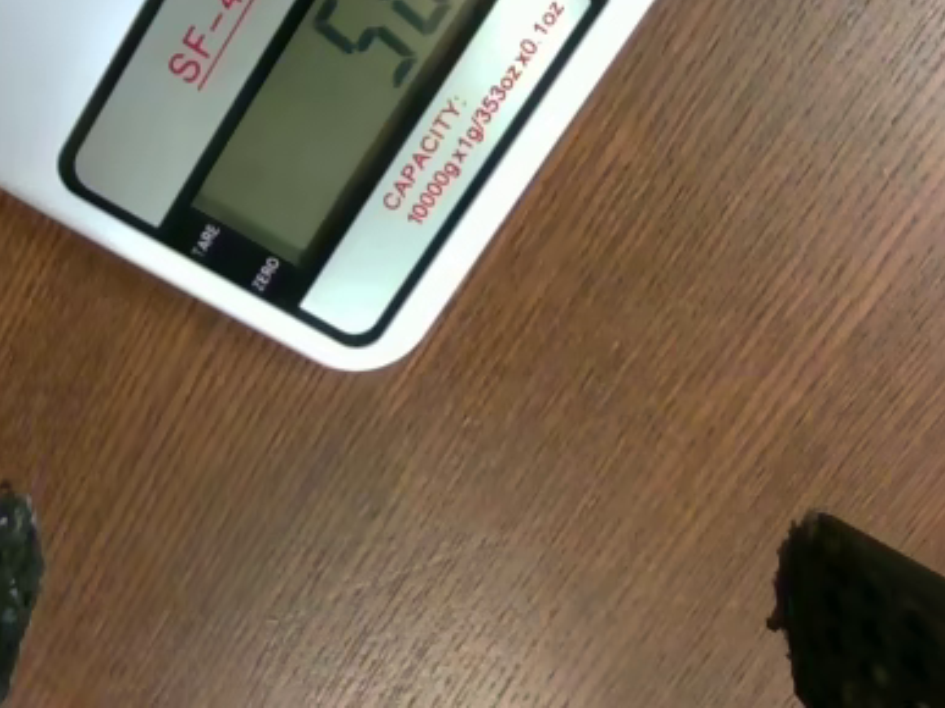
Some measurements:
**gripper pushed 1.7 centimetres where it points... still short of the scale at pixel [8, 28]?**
yes

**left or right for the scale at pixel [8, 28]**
left

